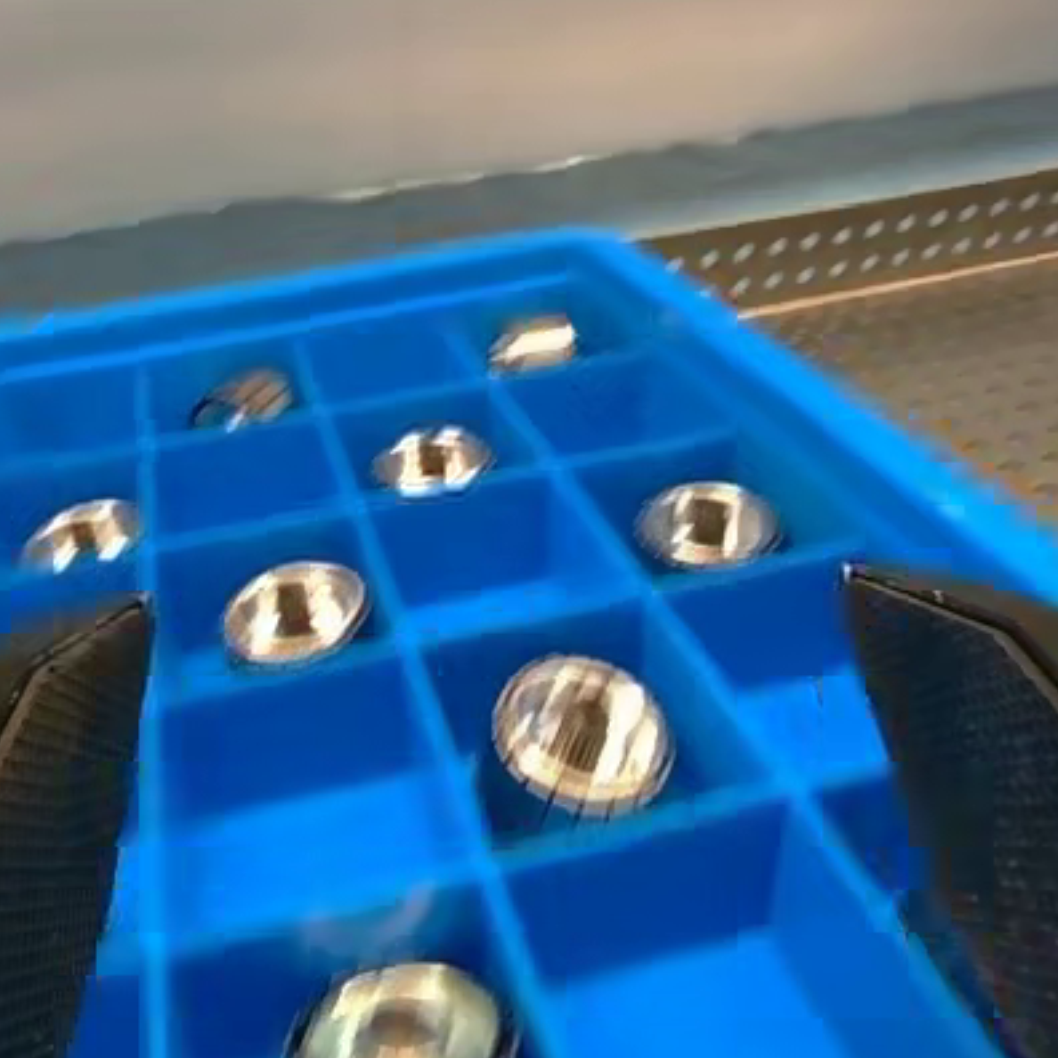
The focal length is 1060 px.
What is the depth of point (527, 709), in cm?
19.7
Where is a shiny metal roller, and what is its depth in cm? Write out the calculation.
Location: (404, 1035)
Endpoints: (297, 1032), (514, 1032)
Span in pixels = 514 - 297 = 217 px
True span ~ 3.1 cm
Distance = focal length * true span / span in pixels = 1060 * 3.1 / 217 = 15.1 cm
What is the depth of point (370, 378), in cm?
34.4
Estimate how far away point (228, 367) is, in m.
0.332
